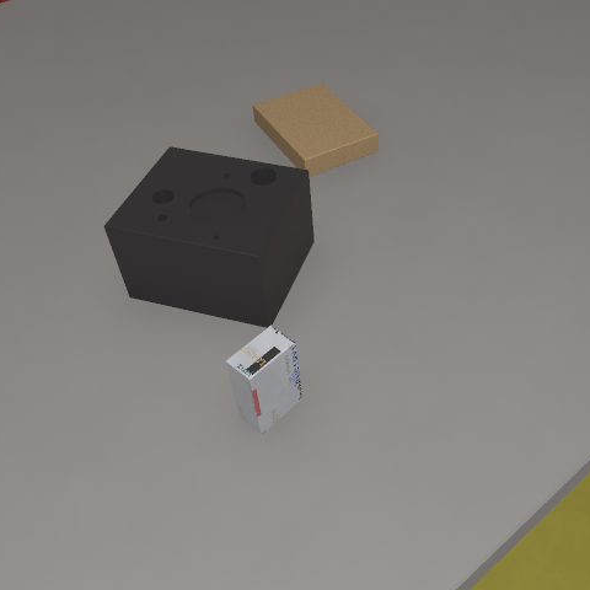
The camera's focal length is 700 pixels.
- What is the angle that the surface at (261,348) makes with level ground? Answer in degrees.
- Roughly 0 degrees.
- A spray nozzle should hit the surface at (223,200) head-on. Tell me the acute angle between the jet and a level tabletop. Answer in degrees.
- Roughly 90 degrees.
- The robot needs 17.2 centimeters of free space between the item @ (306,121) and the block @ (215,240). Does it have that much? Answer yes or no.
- No.
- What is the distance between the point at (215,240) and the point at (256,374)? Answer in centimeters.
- Roughly 11.0 centimeters.
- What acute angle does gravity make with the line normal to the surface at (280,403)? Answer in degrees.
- Roughly 90 degrees.
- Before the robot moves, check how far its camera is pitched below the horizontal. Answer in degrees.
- Roughly 46 degrees.
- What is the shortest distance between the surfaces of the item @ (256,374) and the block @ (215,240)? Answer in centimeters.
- Roughly 4.9 centimeters.
